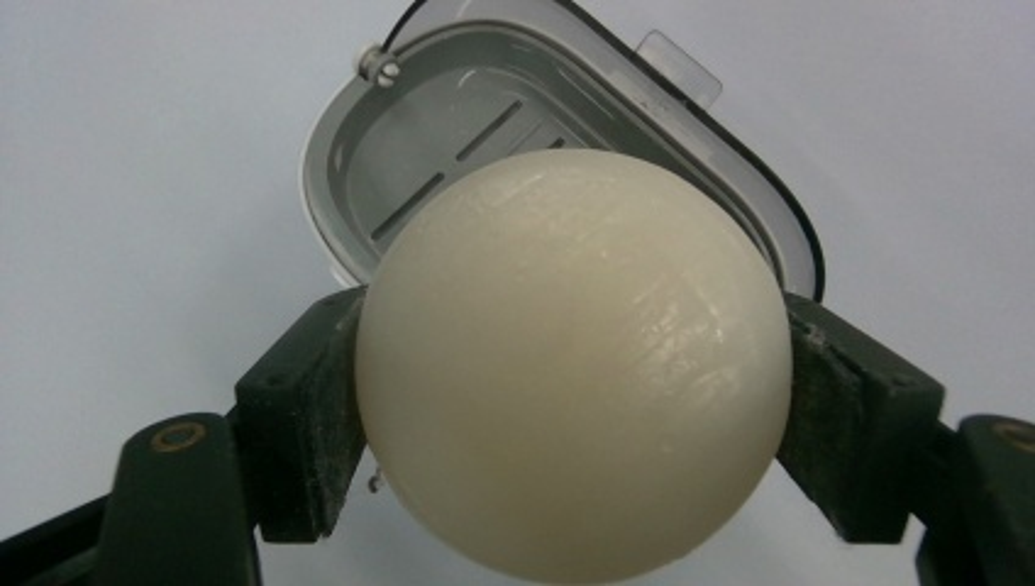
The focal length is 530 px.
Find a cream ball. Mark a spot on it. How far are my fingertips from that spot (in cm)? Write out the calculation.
Where the fingertips would meet: at (558, 323), depth ≈ 11.2 cm
Cream ball: at (572, 350), depth ≈ 7.2 cm
Forward = object depth − fingertip depth = 7.2 − 11.2 = -4.0 cm
Right of the fingertips ≈ -0.1 cm
Down from the fingertips ≈ 0.1 cm
Straight-line distance = √(forward² + right² + down²) = √((-4.0)² + (-0.1)² + 0.1²) = 4.0 cm
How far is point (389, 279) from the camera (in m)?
0.081
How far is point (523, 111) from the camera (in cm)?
15.0
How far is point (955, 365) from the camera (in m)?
0.165
